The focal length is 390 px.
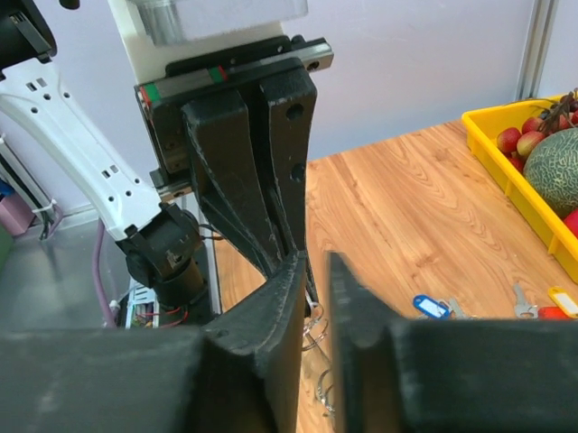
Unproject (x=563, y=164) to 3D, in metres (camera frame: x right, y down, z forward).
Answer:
(0.347, -0.066, 0.461)

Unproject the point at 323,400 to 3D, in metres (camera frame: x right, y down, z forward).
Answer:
(0.038, 0.197, 0.411)

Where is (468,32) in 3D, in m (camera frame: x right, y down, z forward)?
(0.349, -0.359, 0.722)

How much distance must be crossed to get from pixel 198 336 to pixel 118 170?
0.443m

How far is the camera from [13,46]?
38.7 cm

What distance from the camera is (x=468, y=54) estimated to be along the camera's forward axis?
0.750m

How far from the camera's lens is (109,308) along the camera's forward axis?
56.3 cm

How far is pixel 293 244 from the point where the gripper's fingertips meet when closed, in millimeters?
38

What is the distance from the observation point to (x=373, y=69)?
0.733 meters

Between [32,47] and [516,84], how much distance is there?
868 mm

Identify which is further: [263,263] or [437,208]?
[437,208]

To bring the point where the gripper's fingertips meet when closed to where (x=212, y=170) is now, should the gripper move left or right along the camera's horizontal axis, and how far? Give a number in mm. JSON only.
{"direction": "left", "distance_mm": 35}

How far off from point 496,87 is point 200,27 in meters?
0.888

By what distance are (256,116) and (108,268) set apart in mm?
568

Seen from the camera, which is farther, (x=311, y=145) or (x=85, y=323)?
(x=311, y=145)

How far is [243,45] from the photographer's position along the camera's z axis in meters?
0.145

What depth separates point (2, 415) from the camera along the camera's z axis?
0.031 meters

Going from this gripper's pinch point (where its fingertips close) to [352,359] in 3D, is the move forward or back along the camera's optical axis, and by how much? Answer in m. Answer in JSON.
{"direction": "back", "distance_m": 0.102}

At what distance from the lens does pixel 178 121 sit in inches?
5.67

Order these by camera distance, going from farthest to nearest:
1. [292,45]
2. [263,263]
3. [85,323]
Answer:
[85,323] > [263,263] > [292,45]

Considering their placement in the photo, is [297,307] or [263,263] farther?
[263,263]

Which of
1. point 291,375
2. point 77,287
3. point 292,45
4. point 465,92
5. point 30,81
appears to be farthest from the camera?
point 465,92

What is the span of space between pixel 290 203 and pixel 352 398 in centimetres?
12.6

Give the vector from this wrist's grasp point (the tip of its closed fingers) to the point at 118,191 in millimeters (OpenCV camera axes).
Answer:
(-189, -44, 285)

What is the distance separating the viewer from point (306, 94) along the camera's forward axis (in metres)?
0.145

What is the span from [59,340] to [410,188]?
2.137 feet

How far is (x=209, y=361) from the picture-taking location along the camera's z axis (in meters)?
0.039
